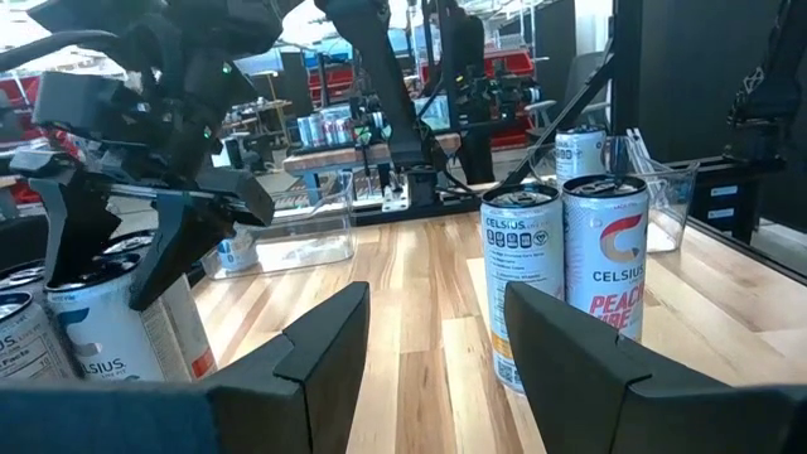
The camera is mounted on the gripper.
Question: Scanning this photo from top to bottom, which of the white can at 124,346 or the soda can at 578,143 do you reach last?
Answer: the white can

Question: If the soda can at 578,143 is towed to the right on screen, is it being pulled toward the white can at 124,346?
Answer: no

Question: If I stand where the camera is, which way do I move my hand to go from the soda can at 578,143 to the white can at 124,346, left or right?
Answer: left

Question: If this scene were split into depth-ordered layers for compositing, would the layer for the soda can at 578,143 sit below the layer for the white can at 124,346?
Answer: yes

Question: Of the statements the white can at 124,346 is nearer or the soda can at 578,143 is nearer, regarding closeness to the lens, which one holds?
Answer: the white can is nearer

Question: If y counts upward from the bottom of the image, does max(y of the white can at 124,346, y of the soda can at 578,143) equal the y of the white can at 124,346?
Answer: no

